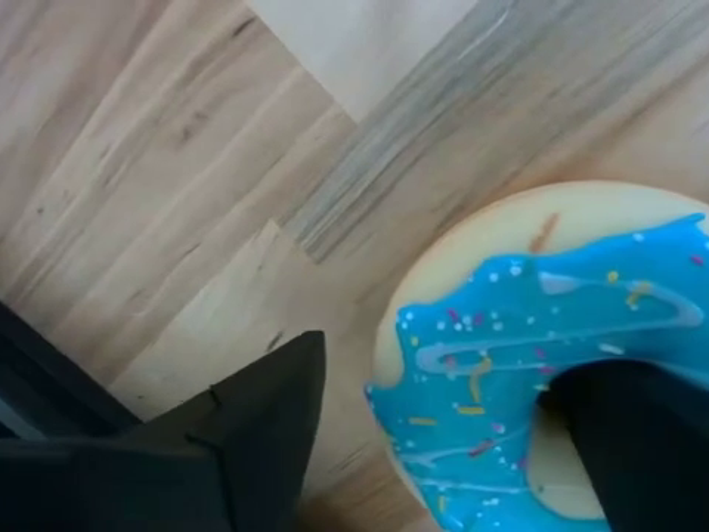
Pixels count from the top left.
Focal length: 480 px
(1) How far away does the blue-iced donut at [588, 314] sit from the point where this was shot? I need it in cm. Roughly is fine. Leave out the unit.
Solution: 8
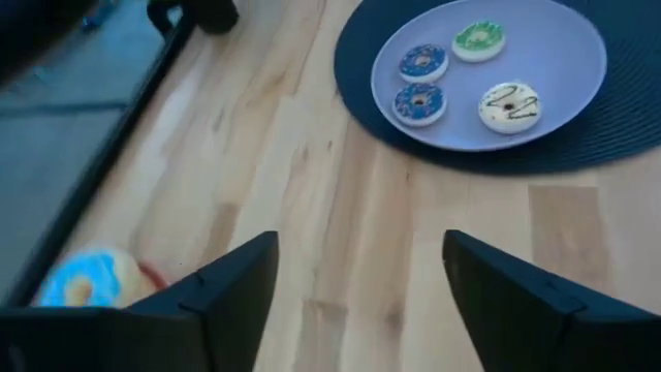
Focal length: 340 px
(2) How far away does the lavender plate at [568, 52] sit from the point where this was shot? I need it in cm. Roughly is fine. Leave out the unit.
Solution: 30
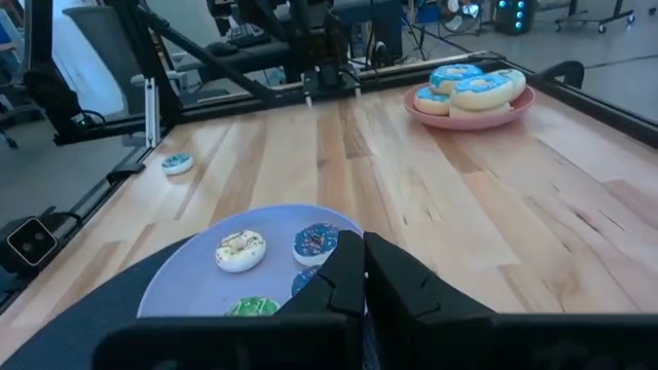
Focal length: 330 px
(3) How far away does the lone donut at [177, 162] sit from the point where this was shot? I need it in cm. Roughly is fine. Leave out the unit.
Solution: 53
